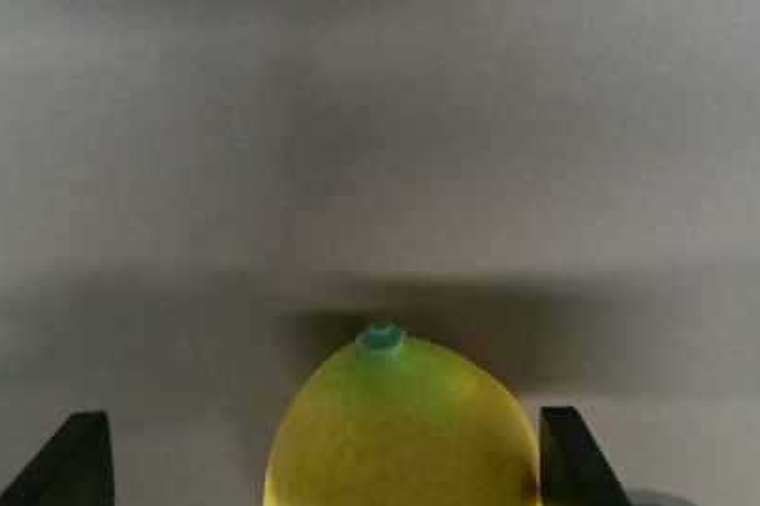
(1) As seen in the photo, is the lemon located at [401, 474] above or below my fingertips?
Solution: In the photo, the lemon located at [401, 474] is below the fingertips.
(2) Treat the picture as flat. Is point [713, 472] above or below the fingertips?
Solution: In the picture, point [713, 472] is below the fingertips.
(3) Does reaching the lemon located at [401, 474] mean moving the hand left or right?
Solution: It's right for the lemon located at [401, 474].
